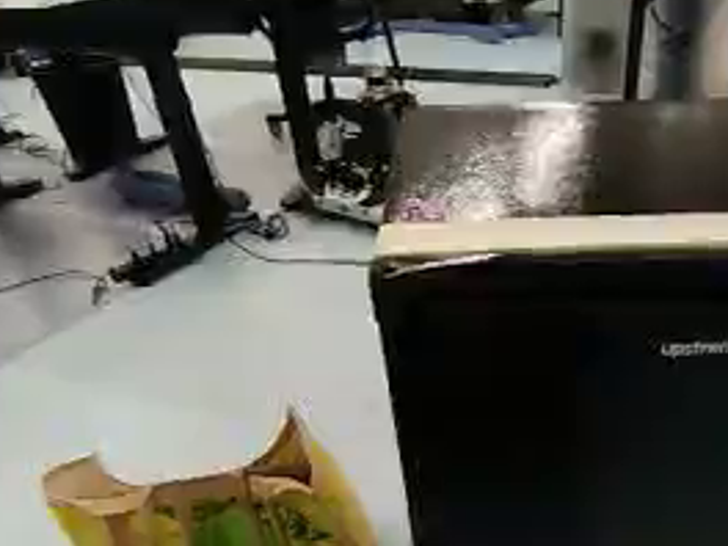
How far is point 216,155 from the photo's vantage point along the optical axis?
3.478 m

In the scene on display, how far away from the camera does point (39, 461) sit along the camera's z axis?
1.565 metres

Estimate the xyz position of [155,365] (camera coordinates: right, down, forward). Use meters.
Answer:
(-0.530, 0.252, 1.866)

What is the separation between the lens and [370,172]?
8.621 feet

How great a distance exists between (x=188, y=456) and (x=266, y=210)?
1.434m

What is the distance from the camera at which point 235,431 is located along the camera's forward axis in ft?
5.141

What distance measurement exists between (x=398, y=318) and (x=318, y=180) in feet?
7.602

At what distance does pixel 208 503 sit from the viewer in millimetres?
1037

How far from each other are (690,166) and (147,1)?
5.302 feet

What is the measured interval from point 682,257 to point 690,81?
323.1cm

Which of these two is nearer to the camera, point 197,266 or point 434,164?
point 434,164

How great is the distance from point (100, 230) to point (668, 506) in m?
2.581

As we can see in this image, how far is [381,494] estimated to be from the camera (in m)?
1.308

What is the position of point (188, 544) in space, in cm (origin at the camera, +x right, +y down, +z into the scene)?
(-27.9, 42.6, 105.0)

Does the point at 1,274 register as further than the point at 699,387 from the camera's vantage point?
Yes

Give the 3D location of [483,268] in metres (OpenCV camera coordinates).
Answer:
(0.077, -0.004, 0.434)

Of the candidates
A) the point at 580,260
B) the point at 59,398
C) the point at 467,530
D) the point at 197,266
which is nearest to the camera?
the point at 580,260

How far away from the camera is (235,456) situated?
4.888ft

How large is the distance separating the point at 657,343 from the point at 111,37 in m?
1.879

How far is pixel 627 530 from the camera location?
0.502 m

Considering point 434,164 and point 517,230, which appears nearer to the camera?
point 517,230

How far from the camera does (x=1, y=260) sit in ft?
8.575

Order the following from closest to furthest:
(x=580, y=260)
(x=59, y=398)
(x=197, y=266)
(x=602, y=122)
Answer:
1. (x=580, y=260)
2. (x=602, y=122)
3. (x=59, y=398)
4. (x=197, y=266)
